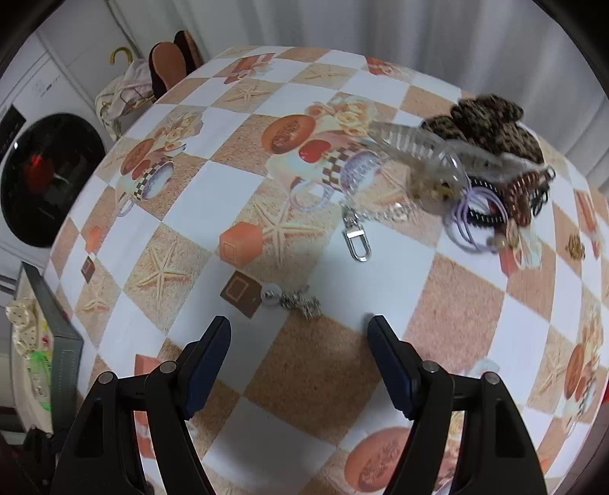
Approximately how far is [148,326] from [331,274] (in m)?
0.133

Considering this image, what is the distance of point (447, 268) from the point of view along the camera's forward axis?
0.413 feet

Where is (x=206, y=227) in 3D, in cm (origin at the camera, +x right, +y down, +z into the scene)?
(-6.5, -2.3, 15.7)

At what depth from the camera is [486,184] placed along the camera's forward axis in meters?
0.125

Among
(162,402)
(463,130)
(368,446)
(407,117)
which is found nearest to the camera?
(162,402)

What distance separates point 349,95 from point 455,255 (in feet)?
0.591

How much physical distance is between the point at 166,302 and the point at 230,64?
33.7cm

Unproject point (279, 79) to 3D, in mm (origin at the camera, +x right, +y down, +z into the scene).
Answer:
(-22, -211, 213)

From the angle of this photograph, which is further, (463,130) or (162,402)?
(463,130)

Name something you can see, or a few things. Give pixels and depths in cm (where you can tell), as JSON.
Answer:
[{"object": "silver clasp", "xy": [356, 238], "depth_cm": 14.0}, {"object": "small silver charm chain", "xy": [293, 299]}]

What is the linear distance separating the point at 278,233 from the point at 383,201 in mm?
72

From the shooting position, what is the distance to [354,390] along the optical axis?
0.112 metres

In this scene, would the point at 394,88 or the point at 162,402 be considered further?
the point at 394,88

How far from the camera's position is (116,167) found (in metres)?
0.202

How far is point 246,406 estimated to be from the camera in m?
0.116

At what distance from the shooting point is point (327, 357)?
4.74 inches

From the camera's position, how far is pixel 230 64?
0.248 m

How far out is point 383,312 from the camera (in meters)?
0.124
